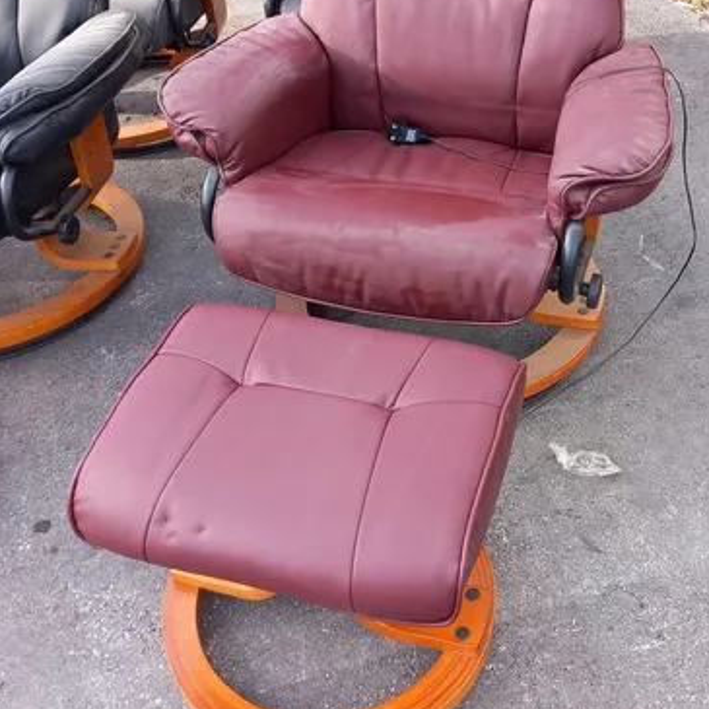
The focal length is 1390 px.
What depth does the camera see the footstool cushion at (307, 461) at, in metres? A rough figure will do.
1.66 metres.
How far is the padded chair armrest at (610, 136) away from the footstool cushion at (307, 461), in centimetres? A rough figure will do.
63 centimetres.
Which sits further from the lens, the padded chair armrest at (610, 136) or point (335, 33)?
Point (335, 33).
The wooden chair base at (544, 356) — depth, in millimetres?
2197 millimetres.
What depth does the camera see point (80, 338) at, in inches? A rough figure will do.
93 inches.
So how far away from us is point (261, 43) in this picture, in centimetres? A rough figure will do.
220 centimetres.
